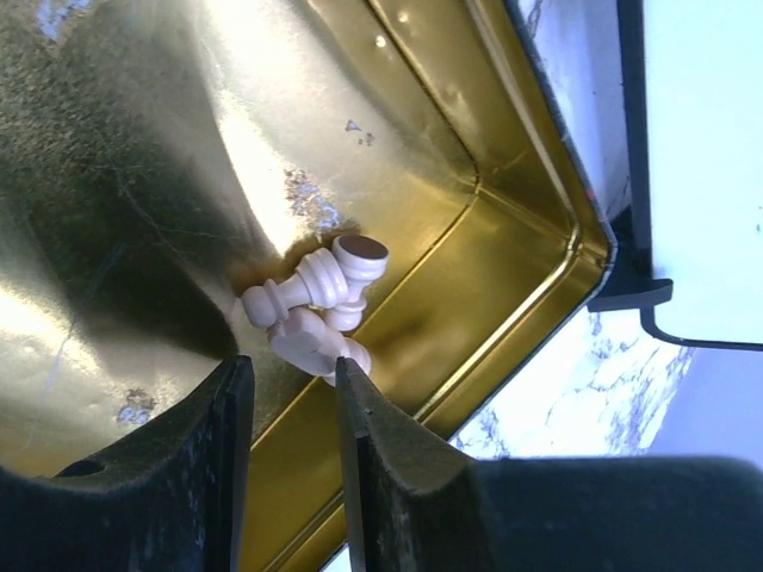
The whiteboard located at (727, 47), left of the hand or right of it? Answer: Confirmed: right.
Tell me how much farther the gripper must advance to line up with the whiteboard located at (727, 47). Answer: About 45 mm along the axis.
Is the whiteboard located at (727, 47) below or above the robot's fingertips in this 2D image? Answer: The whiteboard located at (727, 47) appears above the robot's fingertips in the 2D image.
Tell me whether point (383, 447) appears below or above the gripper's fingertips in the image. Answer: Point (383, 447) appears below the gripper's fingertips in the image.
